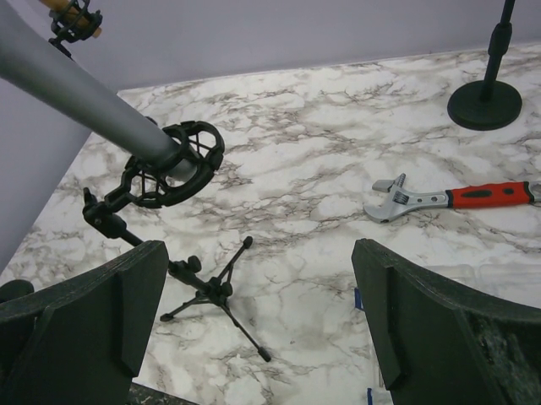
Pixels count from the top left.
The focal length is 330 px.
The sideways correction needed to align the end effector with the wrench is 21.0 centimetres to the right.
